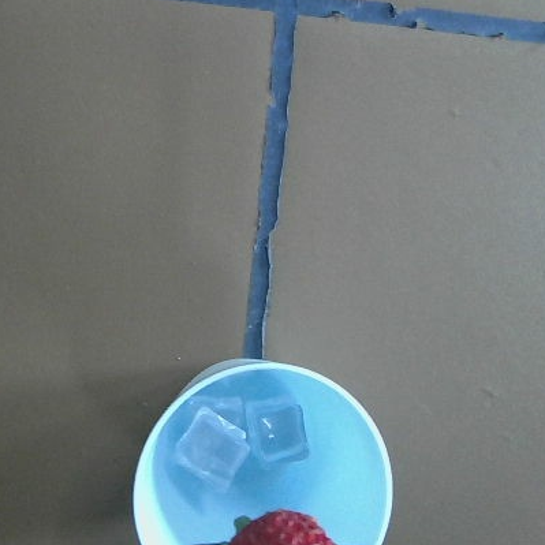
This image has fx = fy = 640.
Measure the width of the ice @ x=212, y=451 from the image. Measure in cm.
The ice @ x=212, y=451: about 3 centimeters.
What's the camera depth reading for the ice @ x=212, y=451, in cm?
26 centimeters, roughly.
